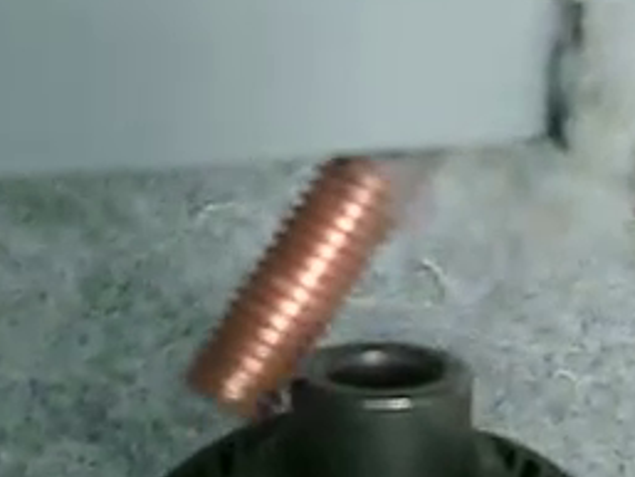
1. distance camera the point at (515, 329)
around 0.277 m
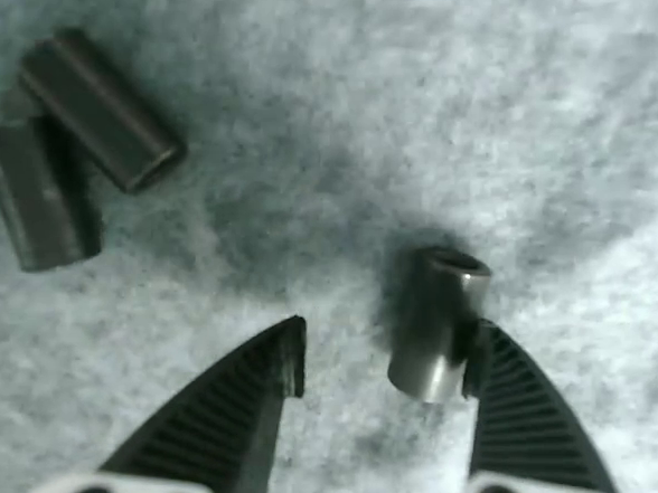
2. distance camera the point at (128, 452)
around 0.081 m
